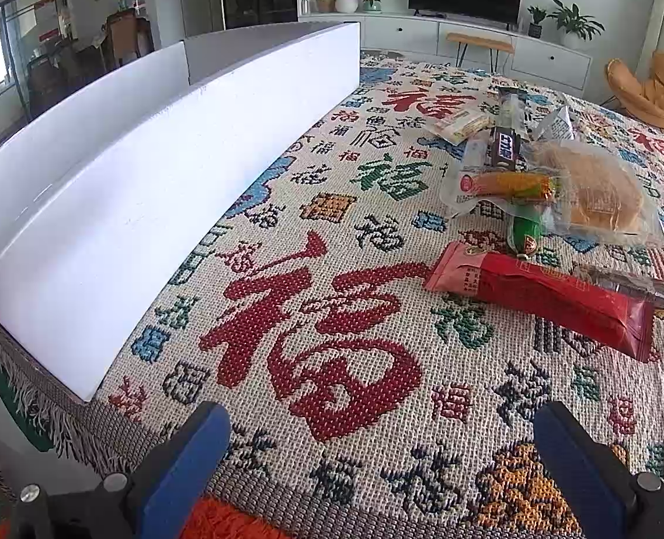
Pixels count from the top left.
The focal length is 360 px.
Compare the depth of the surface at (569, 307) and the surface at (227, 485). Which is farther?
surface at (569, 307)
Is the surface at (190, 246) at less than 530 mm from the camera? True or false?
true
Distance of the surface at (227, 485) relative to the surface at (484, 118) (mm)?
406
